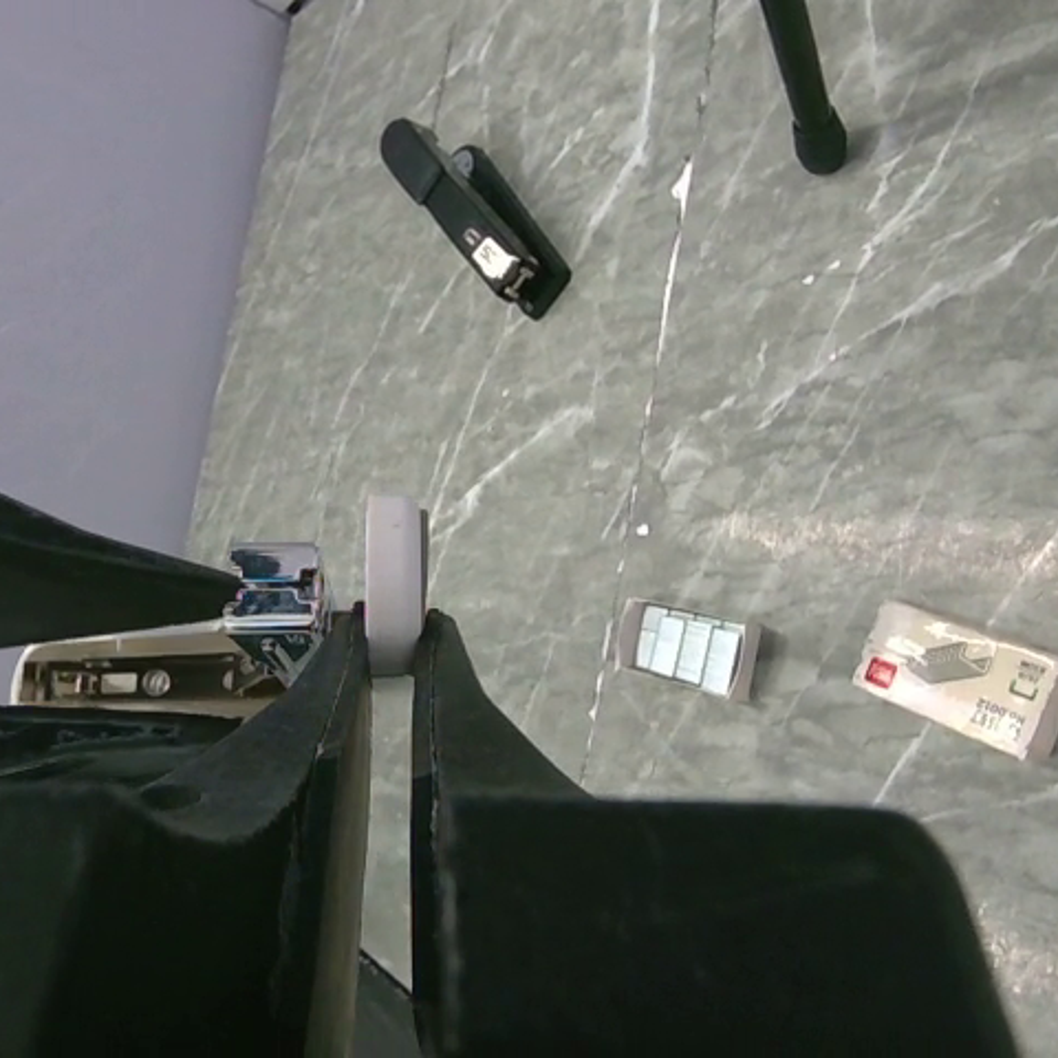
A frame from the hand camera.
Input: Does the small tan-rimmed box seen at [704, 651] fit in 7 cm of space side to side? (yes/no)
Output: Yes.
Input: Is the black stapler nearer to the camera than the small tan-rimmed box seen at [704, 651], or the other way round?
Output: small tan-rimmed box
